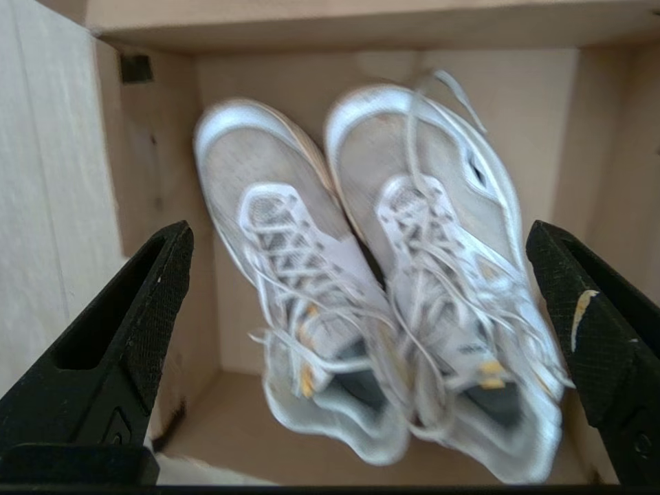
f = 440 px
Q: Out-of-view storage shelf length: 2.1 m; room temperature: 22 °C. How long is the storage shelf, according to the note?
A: 2.1 m
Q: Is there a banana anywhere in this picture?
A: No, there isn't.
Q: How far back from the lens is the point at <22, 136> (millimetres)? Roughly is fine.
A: 409
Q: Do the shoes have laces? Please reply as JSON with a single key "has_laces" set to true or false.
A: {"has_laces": true}
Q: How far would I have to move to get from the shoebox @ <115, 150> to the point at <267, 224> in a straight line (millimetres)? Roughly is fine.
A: 110
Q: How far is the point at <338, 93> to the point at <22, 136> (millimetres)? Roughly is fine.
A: 304
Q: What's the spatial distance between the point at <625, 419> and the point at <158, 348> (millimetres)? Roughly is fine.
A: 92
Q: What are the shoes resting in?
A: They are resting in an open cardboard box.
